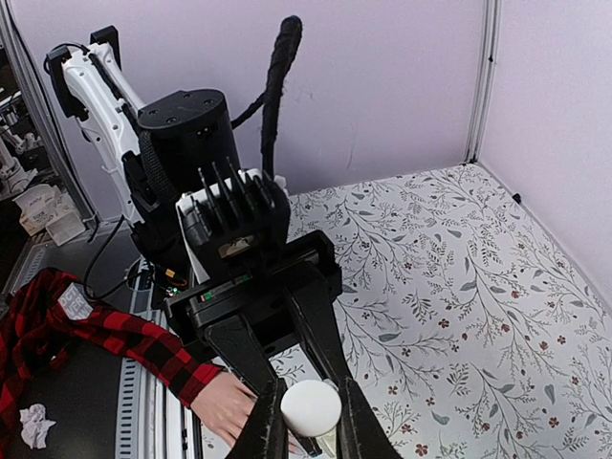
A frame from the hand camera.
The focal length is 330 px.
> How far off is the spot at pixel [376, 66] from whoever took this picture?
0.636 m
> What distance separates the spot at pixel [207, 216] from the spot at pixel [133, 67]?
0.622 m
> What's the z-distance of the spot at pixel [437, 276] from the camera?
0.527 m
